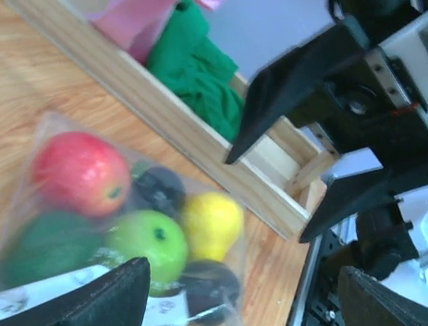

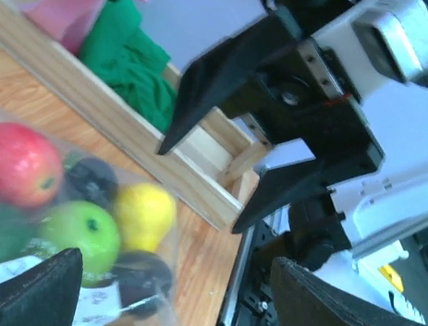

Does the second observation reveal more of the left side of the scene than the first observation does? no
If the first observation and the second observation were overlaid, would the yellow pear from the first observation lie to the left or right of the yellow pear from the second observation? right
